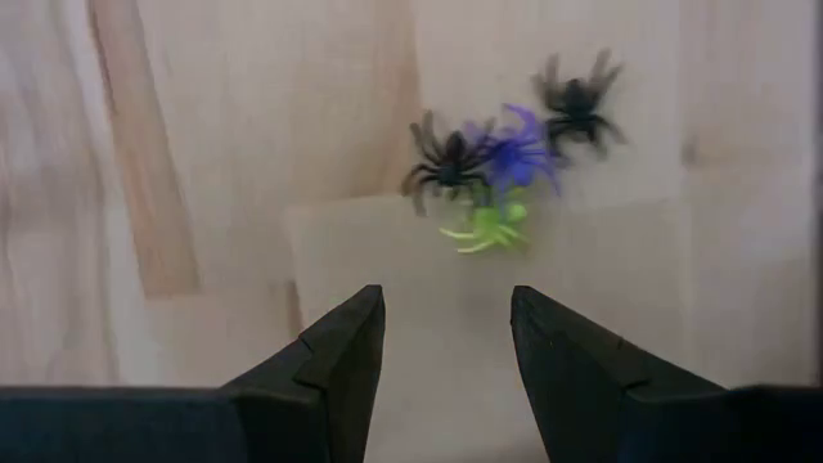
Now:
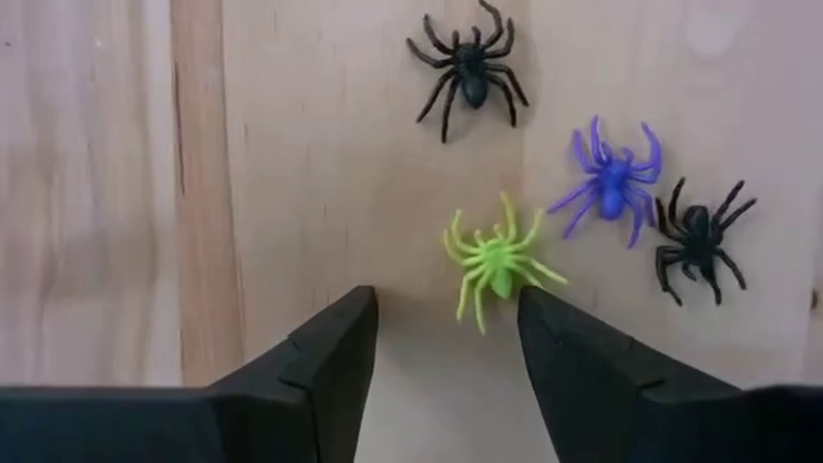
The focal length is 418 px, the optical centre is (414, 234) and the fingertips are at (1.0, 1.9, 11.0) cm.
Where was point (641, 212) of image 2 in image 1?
[524, 88]
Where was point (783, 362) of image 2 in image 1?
[671, 211]
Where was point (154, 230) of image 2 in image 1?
[96, 158]
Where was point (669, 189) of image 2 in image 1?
[544, 66]
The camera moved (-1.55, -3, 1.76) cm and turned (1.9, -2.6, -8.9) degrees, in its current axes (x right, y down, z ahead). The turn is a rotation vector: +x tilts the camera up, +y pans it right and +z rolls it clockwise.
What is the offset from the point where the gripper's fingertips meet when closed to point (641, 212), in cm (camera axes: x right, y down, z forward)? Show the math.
Match in image 1: (524, 88)
Lens distortion: small
Without the rotation = (524, 88) rotated by (-1.9, 2.6, 8.9) degrees = (564, 122)
Shift in y = 122 - 212 = -90 px
Pixels from centre = 122 - 234 = -112 px
Depth = (focal length · move down - pixels from centre · move ahead) / shift = (418 · (-3) - (-112) · 1.76) / (-90) = (-1254 - (-197.12)) / (-90) = -1056.88 / (-90) = 11.7 cm
Right of the camera = (x - centre x) · depth / focal length = (641 - 414) · 11.7 / 418 = 6.4 cm
Down from the camera = (y - centre y) · depth / focal length = (212 - 234) · 11.7 / 418 = -0.6 cm
Offset = (right, down, depth) - fingertips = (6.4, -0.6, 11.7) - (1.0, 1.9, 11.0) = (5.4, -2.5, 0.7) cm
Is that point where the fingertips would close? no
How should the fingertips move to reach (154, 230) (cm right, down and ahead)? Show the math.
Match in image 1: (96, 158)
Lens distortion: small
Without the rotation = (96, 158) rotated by (-1.9, 2.6, 8.9) degrees = (141, 129)
Shift in y = 129 - 230 = -101 px
Pixels from centre = 129 - 234 = -105 px
Depth = (focal length · move down - pixels from centre · move ahead) / shift = (418 · (-3) - (-105) · 1.76) / (-101) = (-1254 - (-184.8)) / (-101) = -1069.2 / (-101) = 10.6 cm
Right of the camera = (x - centre x) · depth / focal length = (154 - 414) · 10.6 / 418 = -6.6 cm
Down from the camera = (y - centre y) · depth / focal length = (230 - 234) · 10.6 / 418 = -0.1 cm
Offset = (right, down, depth) - fingertips = (-6.6, -0.1, 10.6) - (1.0, 1.9, 11.0) = (-7.6, -2.0, -0.4) cm
Is that point where the fingertips would close? no
